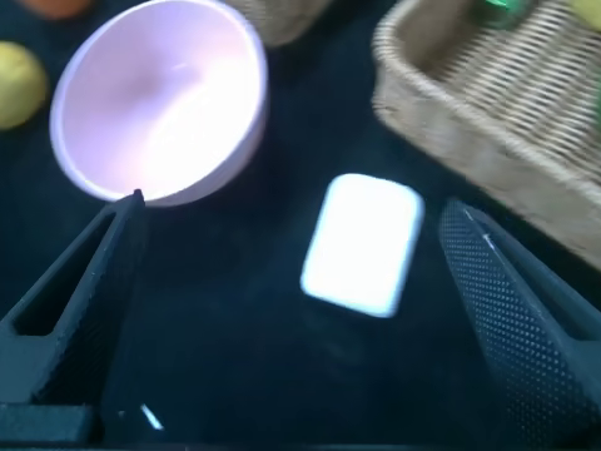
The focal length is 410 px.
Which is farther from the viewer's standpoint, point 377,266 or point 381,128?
point 381,128

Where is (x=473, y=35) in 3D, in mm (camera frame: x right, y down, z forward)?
(123, -136, 303)

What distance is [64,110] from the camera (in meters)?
0.268

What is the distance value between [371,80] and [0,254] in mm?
340

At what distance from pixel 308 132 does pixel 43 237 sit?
0.781 ft

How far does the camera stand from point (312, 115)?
1.030 feet

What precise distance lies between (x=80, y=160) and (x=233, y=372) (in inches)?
7.01

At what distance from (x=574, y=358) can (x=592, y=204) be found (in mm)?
162

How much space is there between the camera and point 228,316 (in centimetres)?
28.5

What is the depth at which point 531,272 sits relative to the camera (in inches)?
3.90

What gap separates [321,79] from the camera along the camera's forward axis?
32.0cm

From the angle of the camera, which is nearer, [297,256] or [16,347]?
[16,347]

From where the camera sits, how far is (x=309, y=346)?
10.71 inches

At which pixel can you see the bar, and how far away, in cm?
(367,244), 26.3 cm

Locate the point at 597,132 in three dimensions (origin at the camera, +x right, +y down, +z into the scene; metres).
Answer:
(0.186, -0.059, 0.273)

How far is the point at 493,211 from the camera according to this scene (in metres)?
0.277

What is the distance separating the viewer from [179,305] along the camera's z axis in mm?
293
